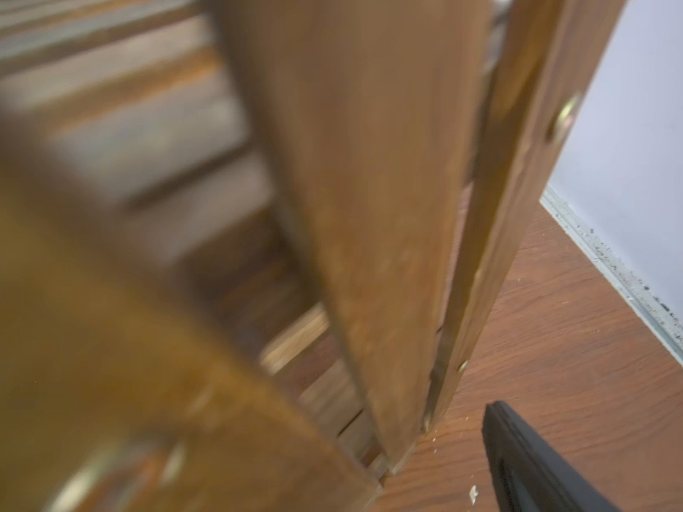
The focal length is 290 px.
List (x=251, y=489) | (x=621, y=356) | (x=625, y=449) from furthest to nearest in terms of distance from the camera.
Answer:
(x=621, y=356), (x=625, y=449), (x=251, y=489)

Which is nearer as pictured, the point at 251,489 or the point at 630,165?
the point at 251,489

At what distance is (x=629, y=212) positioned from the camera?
12.75 inches

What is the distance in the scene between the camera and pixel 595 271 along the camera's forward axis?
11.97 inches

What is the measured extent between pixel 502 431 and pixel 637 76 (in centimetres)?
42.2

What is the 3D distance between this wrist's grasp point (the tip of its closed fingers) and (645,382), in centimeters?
29.9

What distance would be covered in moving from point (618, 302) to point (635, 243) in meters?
0.10

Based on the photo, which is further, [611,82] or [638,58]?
[611,82]

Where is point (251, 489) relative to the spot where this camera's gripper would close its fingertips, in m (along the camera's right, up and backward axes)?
(-0.030, -0.003, 0.022)

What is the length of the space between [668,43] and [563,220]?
190 millimetres

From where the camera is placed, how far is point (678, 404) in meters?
0.22

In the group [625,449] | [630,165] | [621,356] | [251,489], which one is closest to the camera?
[251,489]

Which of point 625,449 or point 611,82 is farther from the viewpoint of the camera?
point 611,82

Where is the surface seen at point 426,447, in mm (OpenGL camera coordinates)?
(73, -153, -240)

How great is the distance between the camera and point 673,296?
11.38 inches

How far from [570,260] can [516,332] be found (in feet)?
0.38

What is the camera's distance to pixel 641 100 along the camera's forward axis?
11.49 inches

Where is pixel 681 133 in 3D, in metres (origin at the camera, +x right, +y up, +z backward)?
(0.339, 0.115, -0.262)

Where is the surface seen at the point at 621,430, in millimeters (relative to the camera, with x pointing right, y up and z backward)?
(229, -133, -217)

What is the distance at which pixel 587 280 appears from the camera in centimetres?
30.0

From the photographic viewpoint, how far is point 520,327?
0.28 metres

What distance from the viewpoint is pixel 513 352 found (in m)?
0.27

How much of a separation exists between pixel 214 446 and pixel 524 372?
290 millimetres

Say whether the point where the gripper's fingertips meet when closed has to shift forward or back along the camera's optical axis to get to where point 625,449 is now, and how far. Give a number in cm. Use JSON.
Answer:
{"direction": "forward", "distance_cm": 11.5}

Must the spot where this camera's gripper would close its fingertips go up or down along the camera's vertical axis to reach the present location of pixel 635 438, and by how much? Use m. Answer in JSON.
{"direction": "down", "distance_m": 0.086}

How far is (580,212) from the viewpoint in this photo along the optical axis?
388 millimetres

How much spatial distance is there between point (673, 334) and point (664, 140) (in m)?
0.19
